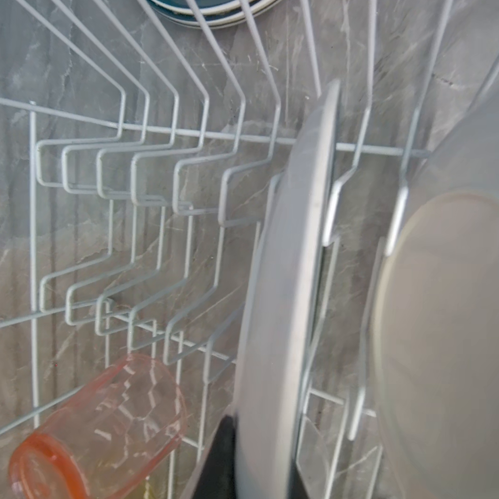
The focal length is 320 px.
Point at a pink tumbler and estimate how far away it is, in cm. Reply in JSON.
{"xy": [98, 442], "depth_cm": 19.6}
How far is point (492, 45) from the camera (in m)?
0.167
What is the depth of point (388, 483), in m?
0.226
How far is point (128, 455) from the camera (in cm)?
20.5
